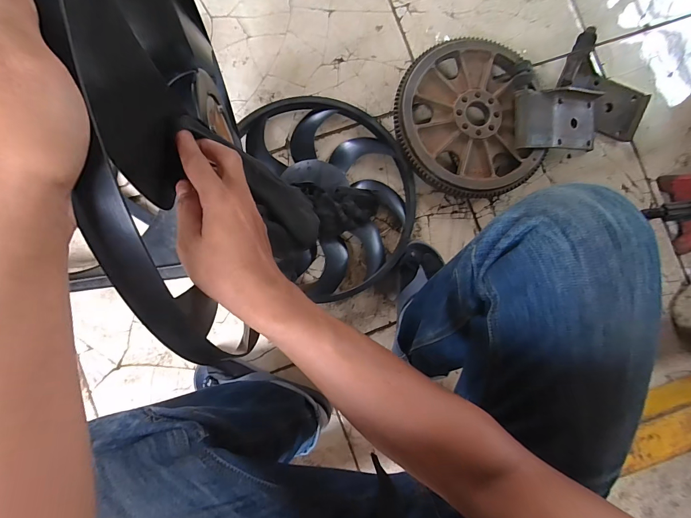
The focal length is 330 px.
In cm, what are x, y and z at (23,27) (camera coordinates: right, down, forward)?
(-14.0, -10.0, 14.5)

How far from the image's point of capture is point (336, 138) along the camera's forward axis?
0.68 metres

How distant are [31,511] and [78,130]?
0.17m

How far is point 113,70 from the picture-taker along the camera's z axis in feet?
0.71

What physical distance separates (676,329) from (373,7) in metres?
0.91

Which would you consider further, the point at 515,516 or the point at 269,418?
the point at 269,418

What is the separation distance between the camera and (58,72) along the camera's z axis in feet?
0.49

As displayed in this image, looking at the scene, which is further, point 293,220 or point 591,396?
point 293,220

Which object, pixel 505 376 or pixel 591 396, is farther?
pixel 505 376

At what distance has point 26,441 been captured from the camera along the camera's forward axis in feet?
0.47

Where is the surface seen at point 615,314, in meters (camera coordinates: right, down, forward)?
(0.185, 0.038, 0.229)

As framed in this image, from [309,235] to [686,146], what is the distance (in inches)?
32.61

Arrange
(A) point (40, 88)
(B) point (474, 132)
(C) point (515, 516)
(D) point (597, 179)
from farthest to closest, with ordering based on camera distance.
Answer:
(D) point (597, 179), (B) point (474, 132), (C) point (515, 516), (A) point (40, 88)

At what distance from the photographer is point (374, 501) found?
34.2 cm

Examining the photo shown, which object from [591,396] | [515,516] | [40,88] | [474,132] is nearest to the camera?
[40,88]

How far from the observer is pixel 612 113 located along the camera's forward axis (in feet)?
2.29

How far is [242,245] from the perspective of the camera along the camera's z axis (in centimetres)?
24.6

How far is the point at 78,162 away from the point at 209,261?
0.314 feet

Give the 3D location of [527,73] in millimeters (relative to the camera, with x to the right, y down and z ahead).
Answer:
(344, -352, 631)

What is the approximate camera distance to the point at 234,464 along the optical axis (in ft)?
0.90

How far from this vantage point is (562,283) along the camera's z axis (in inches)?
9.29

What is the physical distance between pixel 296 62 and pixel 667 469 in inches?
43.65

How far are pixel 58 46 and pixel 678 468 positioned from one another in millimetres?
1083
